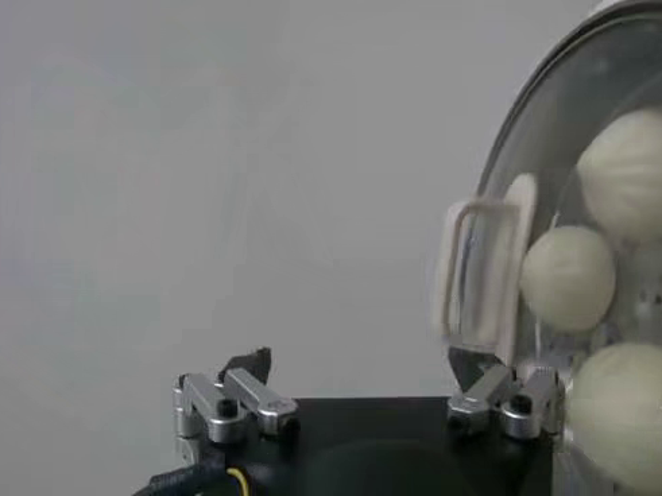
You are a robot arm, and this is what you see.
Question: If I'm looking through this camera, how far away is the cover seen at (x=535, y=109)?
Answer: Its depth is about 0.322 m.

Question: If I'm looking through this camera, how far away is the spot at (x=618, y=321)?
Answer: Its depth is about 0.295 m.

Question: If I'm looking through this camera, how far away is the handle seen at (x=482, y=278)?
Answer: Its depth is about 0.388 m.

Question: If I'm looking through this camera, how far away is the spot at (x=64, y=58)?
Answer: Its depth is about 0.579 m.

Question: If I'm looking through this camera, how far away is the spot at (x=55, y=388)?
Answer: Its depth is about 0.591 m.

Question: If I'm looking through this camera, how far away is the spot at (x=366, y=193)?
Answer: Its depth is about 0.583 m.

